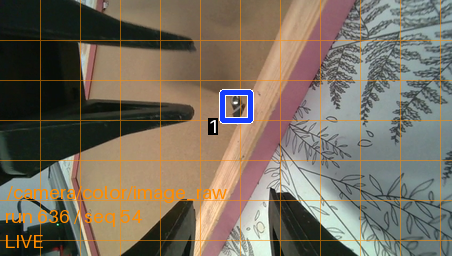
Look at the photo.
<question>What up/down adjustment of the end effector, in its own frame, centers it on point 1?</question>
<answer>Up: 1.1 inches.</answer>
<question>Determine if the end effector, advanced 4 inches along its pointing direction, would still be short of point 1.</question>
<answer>No.</answer>
